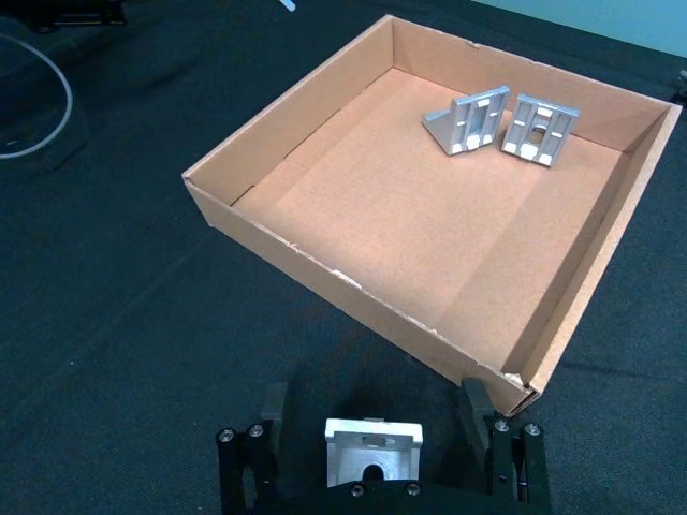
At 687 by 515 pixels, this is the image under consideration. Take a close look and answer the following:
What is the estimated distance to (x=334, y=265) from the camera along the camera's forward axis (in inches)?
9.34

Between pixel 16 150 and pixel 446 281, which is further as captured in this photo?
pixel 16 150

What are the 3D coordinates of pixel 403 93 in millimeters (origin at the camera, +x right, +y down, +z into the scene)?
(46, -124, 319)

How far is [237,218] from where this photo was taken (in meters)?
0.218

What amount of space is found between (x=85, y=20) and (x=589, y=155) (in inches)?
13.06

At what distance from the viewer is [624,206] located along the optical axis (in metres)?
0.200

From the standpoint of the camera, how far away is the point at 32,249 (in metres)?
0.258

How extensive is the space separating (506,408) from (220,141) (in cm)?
25.0

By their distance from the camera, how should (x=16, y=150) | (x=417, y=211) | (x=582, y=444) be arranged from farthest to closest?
(x=16, y=150), (x=417, y=211), (x=582, y=444)

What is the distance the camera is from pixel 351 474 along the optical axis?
0.175m

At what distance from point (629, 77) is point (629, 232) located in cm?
15.2

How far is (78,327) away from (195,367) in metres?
0.073

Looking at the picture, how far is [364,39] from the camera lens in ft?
0.969

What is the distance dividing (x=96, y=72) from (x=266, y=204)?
0.752 feet

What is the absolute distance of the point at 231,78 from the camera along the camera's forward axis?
34.6 centimetres

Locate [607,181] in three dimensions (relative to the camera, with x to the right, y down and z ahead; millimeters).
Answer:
(165, -48, 261)

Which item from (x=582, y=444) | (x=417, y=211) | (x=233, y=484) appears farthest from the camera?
(x=417, y=211)

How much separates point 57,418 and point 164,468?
0.203 feet

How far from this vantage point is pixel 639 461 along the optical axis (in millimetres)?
177

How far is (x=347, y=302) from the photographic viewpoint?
0.686 ft

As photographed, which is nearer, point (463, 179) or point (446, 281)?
point (446, 281)

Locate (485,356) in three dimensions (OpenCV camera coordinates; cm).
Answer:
(6.9, 4.8, 20.4)

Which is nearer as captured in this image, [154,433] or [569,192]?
[154,433]
